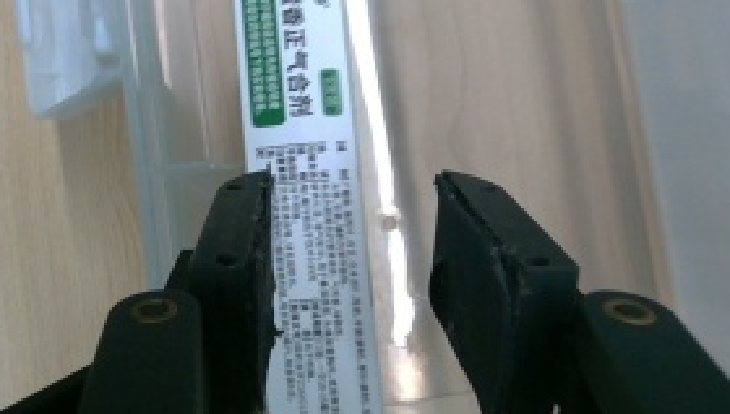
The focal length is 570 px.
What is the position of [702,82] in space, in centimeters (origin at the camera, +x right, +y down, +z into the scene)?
(14.5, -5.5, 25.8)

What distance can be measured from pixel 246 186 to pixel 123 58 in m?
0.060

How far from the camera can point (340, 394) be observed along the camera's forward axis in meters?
0.135

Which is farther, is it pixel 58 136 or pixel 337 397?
pixel 58 136

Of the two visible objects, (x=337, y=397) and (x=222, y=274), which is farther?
(x=337, y=397)

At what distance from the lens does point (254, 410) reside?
78 mm

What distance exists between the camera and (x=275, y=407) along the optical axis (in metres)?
0.134

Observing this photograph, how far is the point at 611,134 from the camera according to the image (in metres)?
0.251

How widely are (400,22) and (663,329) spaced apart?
19.5 centimetres

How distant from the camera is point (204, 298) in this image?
2.87 inches

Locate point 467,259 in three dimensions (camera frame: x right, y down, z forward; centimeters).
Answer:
(1.5, 0.8, 8.8)

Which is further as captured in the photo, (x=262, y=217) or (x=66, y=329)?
(x=66, y=329)

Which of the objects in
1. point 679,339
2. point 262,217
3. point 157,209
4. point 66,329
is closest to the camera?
point 679,339

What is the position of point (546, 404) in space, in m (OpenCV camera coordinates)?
(0.024, 0.026, 0.080)

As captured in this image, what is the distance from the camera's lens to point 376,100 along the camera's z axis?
0.236m

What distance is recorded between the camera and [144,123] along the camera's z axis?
13.0 centimetres

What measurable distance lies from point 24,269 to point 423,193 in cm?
16.3

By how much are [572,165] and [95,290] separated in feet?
0.663

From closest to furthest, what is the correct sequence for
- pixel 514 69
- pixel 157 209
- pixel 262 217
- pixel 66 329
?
pixel 262 217 < pixel 157 209 < pixel 66 329 < pixel 514 69

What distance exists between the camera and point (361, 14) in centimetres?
23.7

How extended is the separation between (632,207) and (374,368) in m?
0.163

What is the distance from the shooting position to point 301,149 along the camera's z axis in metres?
0.136

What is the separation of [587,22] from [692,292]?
0.123 meters
